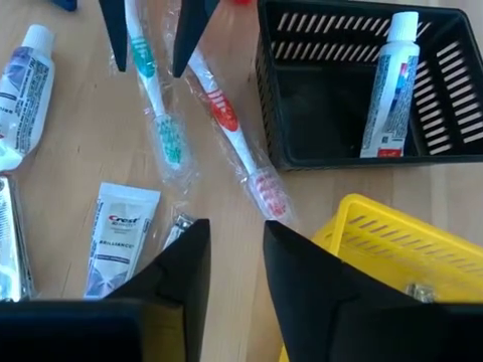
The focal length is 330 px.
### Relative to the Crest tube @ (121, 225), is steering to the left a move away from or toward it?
toward

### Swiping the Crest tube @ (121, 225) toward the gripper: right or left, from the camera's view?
right

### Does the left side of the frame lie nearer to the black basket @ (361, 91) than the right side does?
no

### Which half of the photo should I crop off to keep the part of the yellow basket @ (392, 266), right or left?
left

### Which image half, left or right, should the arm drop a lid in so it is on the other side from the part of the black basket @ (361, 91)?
left

